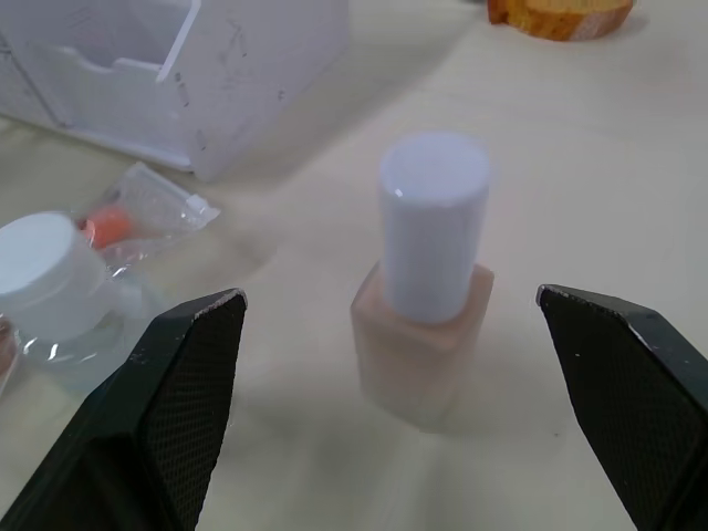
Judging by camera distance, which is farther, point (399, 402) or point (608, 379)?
point (399, 402)

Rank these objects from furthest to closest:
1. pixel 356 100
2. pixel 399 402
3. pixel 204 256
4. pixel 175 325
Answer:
pixel 356 100
pixel 204 256
pixel 399 402
pixel 175 325

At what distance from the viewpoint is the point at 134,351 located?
0.067m

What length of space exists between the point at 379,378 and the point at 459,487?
48 mm

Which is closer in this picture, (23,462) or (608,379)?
(608,379)

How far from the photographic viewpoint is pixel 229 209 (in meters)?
0.260

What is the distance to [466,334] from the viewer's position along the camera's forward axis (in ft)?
0.389

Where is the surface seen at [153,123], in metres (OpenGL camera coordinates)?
(-0.120, 0.083, -0.251)

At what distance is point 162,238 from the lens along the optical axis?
242 mm

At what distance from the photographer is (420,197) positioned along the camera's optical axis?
0.292 ft

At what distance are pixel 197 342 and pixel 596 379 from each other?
2.82 inches

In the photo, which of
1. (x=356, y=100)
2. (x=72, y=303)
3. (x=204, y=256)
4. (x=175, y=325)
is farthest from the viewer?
(x=356, y=100)

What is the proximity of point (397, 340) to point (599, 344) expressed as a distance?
0.056m

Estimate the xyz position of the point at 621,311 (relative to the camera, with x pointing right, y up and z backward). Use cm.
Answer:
(4.6, -0.8, -7.5)

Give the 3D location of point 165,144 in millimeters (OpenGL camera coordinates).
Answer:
(-116, 73, -260)

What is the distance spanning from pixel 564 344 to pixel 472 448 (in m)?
0.084

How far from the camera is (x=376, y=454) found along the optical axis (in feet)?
0.535

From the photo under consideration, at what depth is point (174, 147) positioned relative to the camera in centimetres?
25.7

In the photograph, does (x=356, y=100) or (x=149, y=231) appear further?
(x=356, y=100)

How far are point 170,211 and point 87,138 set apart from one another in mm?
102

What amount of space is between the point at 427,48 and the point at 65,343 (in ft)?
1.167

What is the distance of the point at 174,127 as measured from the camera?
0.241 metres

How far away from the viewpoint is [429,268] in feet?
0.334
